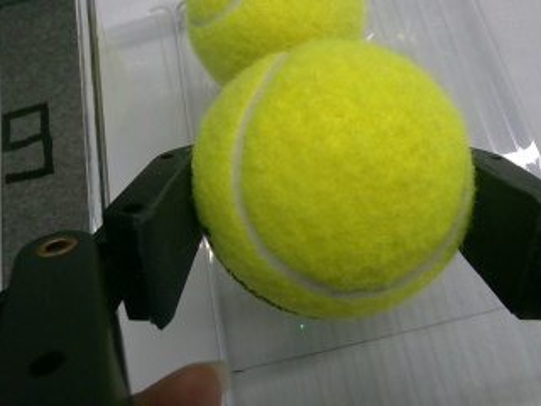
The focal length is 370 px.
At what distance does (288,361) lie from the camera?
14.0 centimetres

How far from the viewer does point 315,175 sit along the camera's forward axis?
0.242 ft

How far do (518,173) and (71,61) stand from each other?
118.2 centimetres

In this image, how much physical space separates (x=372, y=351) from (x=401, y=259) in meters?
0.077

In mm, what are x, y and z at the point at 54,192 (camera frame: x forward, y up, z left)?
(923, 26, 514)

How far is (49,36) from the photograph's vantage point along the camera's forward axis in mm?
1067

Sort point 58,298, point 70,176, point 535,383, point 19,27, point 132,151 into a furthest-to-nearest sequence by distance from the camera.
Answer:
point 19,27 → point 70,176 → point 132,151 → point 535,383 → point 58,298

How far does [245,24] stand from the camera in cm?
11.9

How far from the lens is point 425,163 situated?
0.241ft

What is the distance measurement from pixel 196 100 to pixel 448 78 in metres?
0.121

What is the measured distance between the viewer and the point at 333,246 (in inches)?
2.98

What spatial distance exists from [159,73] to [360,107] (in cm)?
14.4

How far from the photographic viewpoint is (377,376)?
13.5 cm

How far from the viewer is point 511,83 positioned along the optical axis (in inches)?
6.41

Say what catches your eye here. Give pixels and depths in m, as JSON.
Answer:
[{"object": "yellow tennis ball", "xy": [333, 178], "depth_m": 0.073}]

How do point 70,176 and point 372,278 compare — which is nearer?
point 372,278

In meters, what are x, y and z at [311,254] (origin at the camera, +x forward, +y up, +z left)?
(0.077, -0.011, -0.009)

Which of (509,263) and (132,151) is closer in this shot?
(509,263)
